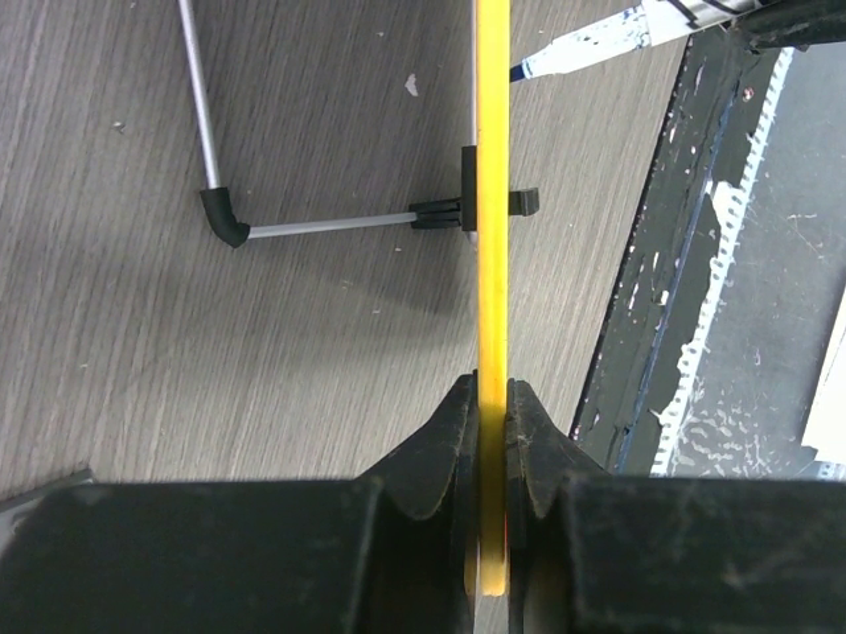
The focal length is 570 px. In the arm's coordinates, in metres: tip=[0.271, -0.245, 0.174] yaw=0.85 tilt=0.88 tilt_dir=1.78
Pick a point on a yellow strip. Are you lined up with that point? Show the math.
Yellow strip: at (493, 45)
Going straight down, the gripper lands at: (299, 303)
Error right in the image ~ -0.019 m (measured in the arm's xy plane; from this camera angle, the point appears right of the landing spot)
Error up in the image ~ 0.075 m
Image right, in the arm's axes = (cos(yaw), sin(yaw)) = (cos(0.85), sin(0.85)) = (0.660, 0.751)
Image up, in the arm's axes = (-sin(yaw), cos(yaw)) = (-0.751, 0.660)
Move = error right * image right + error up * image up = -0.019 * (0.660, 0.751) + 0.075 * (-0.751, 0.660) = (-0.069, 0.035) m
Target = tip + move = (0.271, -0.245) + (-0.069, 0.035) = (0.202, -0.210) m
Length of the move = sqrt((-0.069)**2 + 0.035**2) = 0.077 m
Lined up (within 0.02 m)? 0.077 >= 0.02, so no
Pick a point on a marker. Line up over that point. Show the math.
Marker: at (657, 27)
Going straight down, the gripper lands at: (299, 303)
Error right in the image ~ 0.027 m
Error up in the image ~ 0.086 m
Image right, in the arm's axes = (cos(yaw), sin(yaw)) = (cos(0.85), sin(0.85)) = (0.660, 0.751)
Image up, in the arm's axes = (-sin(yaw), cos(yaw)) = (-0.751, 0.660)
Move = error right * image right + error up * image up = 0.027 * (0.660, 0.751) + 0.086 * (-0.751, 0.660) = (-0.047, 0.077) m
Target = tip + move = (0.271, -0.245) + (-0.047, 0.077) = (0.224, -0.168) m
Length of the move = sqrt((-0.047)**2 + 0.077**2) = 0.090 m
Lined up to begin with (within 0.02 m)? 0.090 >= 0.02, so no
